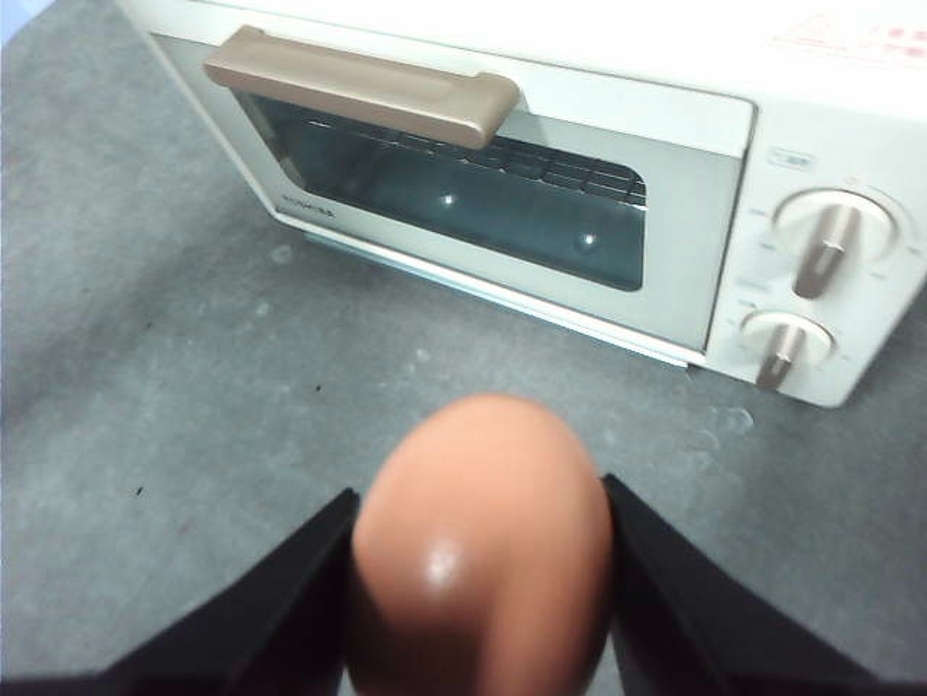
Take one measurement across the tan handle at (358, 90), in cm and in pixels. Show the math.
Real span: about 2.6 cm
Endpoints: (353, 118), (365, 56)
Apparent span = sqrt((365 - 353)^2 + (118 - 56)^2) = 63 px
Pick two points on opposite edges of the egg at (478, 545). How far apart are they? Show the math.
Real span: about 3.8 cm
Endpoints: (352, 545), (611, 545)
Apparent span = 611 - 352 = 259 px
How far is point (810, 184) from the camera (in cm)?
20.9
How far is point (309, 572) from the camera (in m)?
0.088
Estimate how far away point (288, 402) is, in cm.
40.9
